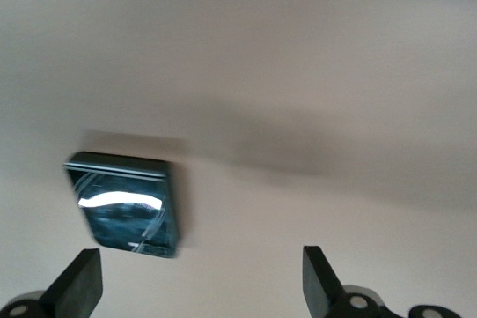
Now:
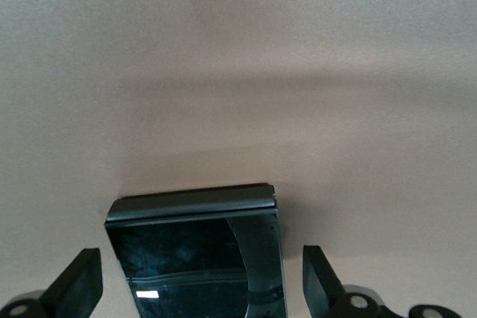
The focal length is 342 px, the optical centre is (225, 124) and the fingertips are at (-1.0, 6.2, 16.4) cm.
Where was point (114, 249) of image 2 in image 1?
[69, 183]
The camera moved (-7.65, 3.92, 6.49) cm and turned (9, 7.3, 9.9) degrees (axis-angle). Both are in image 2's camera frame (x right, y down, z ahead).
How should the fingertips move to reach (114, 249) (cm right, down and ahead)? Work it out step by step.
Same point in image 1: (69, 183)
Lens distortion: small
Corrected for the turn = (69, 183) rotated by (-9, -7.3, -9.9) degrees = (23, 280)
Disparity in x = 23 - 114 = -91 px
Pixels from centre = 23 - 225 = -202 px
Depth = (focal length * move right - pixels from centre * move ahead) / disparity = (342 * (-7.65) - (-202) * 6.49) / (-91) = (-2616.3 - (-1310.98)) / (-91) = -1305.32 / (-91) = 14.3 cm
Right of the camera = (x - centre x) * depth / focal length = (114 - 225) * 14.3 / 342 = -4.6 cm
Down from the camera = (y - centre y) * depth / focal length = (249 - 124) * 14.3 / 342 = 5.2 cm
Offset = (right, down, depth) - fingertips = (-4.6, 5.2, 14.3) - (-1.0, 6.2, 16.4) = (-3.6, -1.0, -2.1) cm
Is that point where the fingertips would close? maybe
